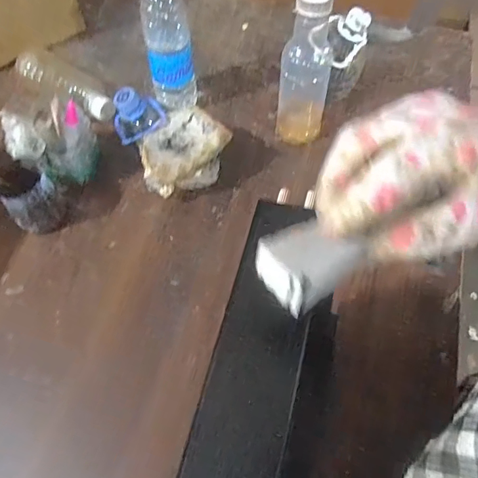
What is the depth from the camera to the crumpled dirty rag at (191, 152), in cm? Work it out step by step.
Opposite edges: (138, 143), (228, 143)
Physical size parallel to the image plane: about 12.1 cm
Size in the image = 228 - 138 = 90 px
Focal length: about 440 px
Distance from the camera = focal length * physical size / size in the image = 440 * 12.1 / 90 = 59.2 cm
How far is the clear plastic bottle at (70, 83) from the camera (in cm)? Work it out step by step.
Opposite edges: (19, 55), (115, 110)
Physical size parallel to the image plane: about 17.3 cm
Size in the image = sqrt((115 - 19)^2 + (110 - 55)^2) = 111 px
Distance from the camera = focal length * physical size / size in the image = 440 * 17.3 / 111 = 68.6 cm
